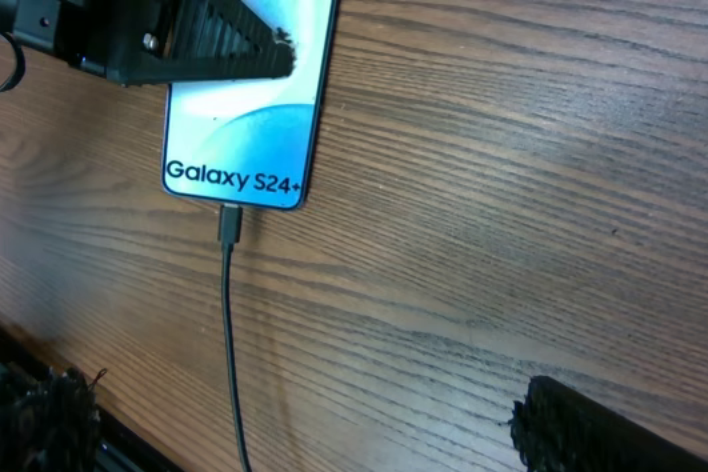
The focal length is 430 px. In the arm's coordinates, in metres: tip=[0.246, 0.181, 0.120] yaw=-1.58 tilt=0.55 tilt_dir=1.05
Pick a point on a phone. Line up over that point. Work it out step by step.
Phone: pixel (244, 122)
Going straight down, the gripper lands at: (446, 271)
Error right in the image ≈ -0.107 m
Error up in the image ≈ 0.073 m
Image right, in the arm's axes = (cos(yaw), sin(yaw)) = (cos(-1.58), sin(-1.58)) = (-0.009, -1.000)
Image up, in the arm's axes = (-sin(yaw), cos(yaw)) = (1.000, -0.009)
Move = error right × image right + error up × image up = -0.107 × (-0.009, -1.000) + 0.073 × (1.000, -0.009) = (0.074, 0.106) m
Goal = tip + move = (0.246, 0.181) + (0.074, 0.106) = (0.320, 0.287) m
Distance to move = √(0.074² + 0.106²) = 0.129 m
Lined up to begin with (within 0.02 m)? 0.129 ≥ 0.02, so no
